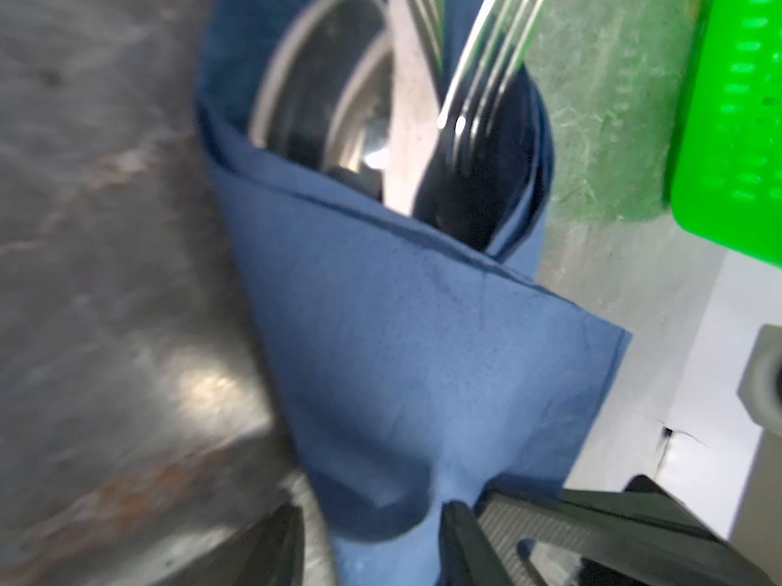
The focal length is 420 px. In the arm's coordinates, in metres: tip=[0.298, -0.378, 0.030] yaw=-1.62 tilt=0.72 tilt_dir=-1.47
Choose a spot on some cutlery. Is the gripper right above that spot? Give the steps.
Cutlery: pixel (404, 86)
Spot straight below the gripper: (346, 519)
Error right in the picture ≈ 0.017 m
Error up in the picture ≈ 0.087 m
Picture right, in the arm's axes = (cos(yaw), sin(yaw)) = (cos(-1.62), sin(-1.62)) = (-0.049, -0.999)
Picture up, in the arm's axes = (-sin(yaw), cos(yaw)) = (0.999, -0.049)
Move = error right × picture right + error up × picture up = 0.017 × (-0.049, -0.999) + 0.087 × (0.999, -0.049) = (0.086, -0.021) m
New position = tip + move = (0.298, -0.378) + (0.086, -0.021) = (0.384, -0.399) m
Length of the move = √(0.086² + (-0.021)²) = 0.089 m
Lined up (within 0.02 m)? 0.089 ≥ 0.02, so no
